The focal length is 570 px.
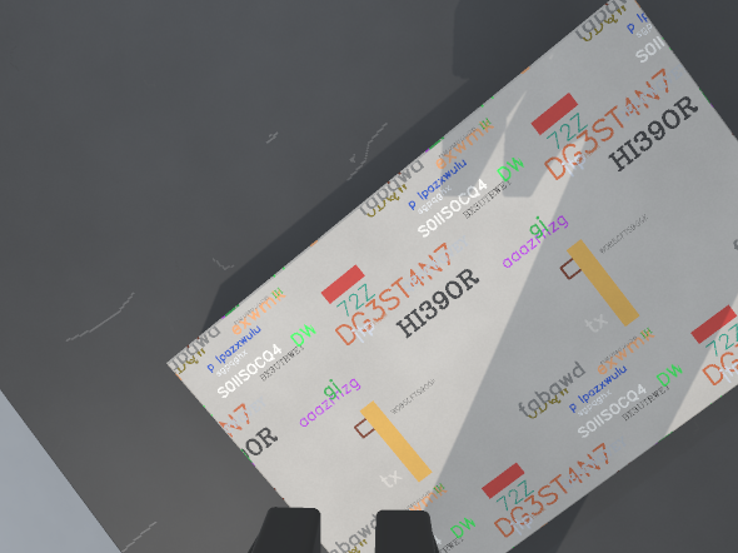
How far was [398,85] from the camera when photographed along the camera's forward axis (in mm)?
226

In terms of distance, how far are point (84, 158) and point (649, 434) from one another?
0.244m

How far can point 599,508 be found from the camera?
242mm

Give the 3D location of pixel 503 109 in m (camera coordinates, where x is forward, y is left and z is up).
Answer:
(0.193, -0.046, 0.057)

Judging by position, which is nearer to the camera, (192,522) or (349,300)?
(349,300)

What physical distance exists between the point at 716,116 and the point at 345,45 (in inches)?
5.37

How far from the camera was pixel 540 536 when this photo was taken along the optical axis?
244 mm

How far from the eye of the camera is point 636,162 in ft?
0.635

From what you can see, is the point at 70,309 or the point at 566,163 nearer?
the point at 566,163

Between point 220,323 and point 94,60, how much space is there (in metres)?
0.121

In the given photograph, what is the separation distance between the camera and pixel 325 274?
0.657 ft

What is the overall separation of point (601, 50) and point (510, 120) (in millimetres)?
37

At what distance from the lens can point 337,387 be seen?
20.4 cm

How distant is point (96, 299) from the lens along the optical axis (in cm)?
23.8

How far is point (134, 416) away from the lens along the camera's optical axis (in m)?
0.243

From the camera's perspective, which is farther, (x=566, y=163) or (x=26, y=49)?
(x=26, y=49)

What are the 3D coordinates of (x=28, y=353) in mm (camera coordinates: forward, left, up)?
(241, 145, -33)
